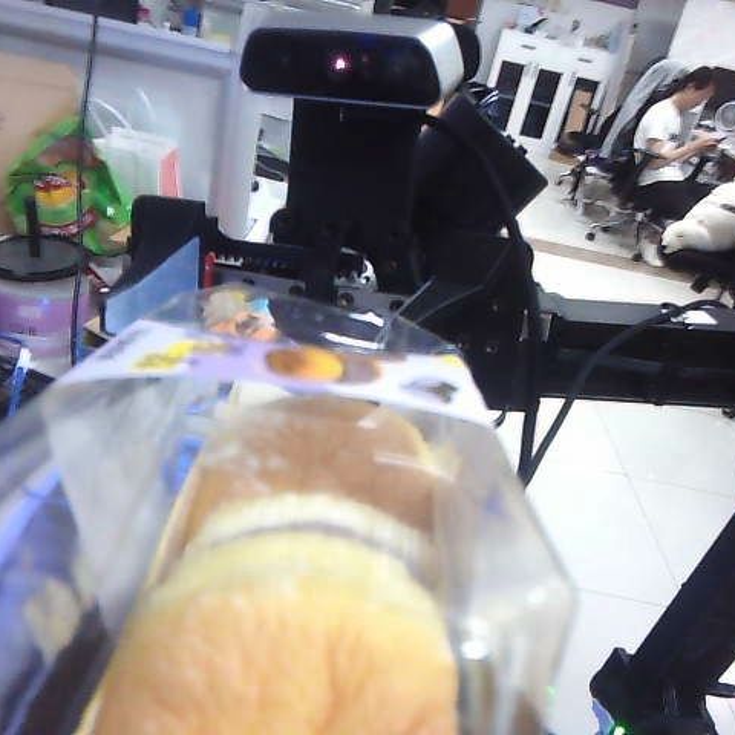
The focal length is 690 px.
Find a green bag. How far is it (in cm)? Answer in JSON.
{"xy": [45, 172], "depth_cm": 101.1}
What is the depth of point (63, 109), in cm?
102.4
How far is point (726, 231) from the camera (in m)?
3.50
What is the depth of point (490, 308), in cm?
24.8
